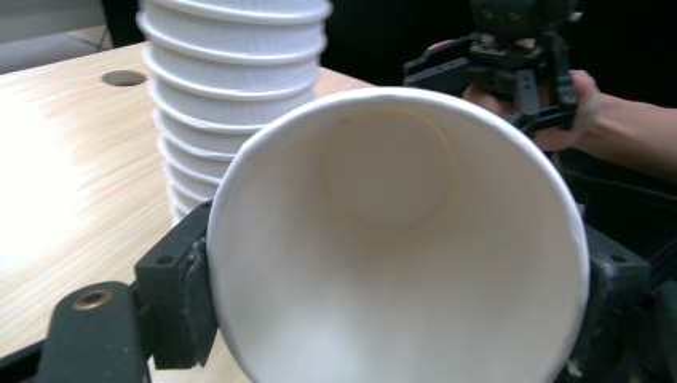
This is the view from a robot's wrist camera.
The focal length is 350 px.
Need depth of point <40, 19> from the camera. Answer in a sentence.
The range from the camera to point <40, 19> is 124.3 cm.
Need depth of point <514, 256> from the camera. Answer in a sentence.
The range from the camera to point <514, 256> is 7.9 cm.
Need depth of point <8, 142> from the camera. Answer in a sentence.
The range from the camera to point <8, 142> is 31.2 cm.
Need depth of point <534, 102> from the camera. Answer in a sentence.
The range from the camera to point <534, 102> is 21.3 cm.
